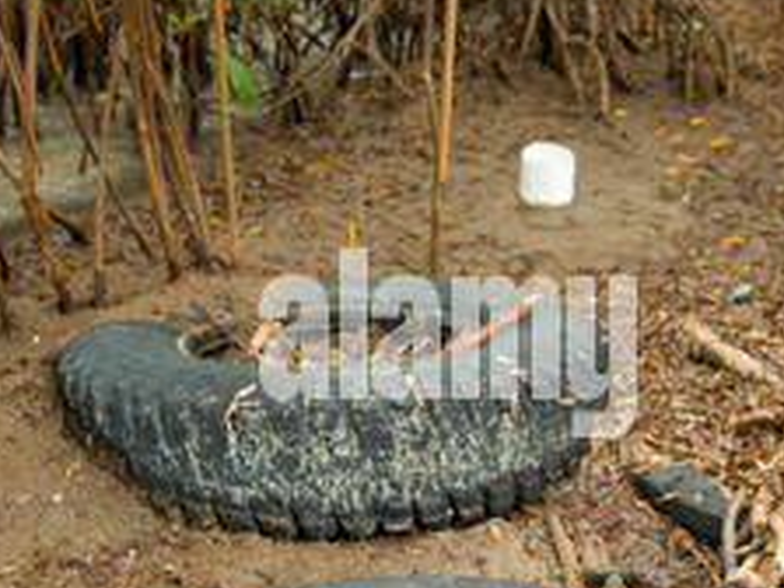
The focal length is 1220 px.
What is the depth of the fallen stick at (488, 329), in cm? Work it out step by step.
Edges: (443, 349), (539, 295)
Real span ≈ 26.4 cm
Span in the image = sqrt((539 - 443)^2 + (349 - 295)^2) = 110 px
Depth = focal length * real span / span in the image = 1220 * 26.4 / 110 = 292.8 cm
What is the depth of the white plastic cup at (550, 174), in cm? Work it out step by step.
Edges: (546, 140), (546, 209)
Real span ≈ 24.6 cm
Span in the image = 209 - 140 = 69 px
Depth = focal length * real span / span in the image = 1220 * 24.6 / 69 = 435.0 cm
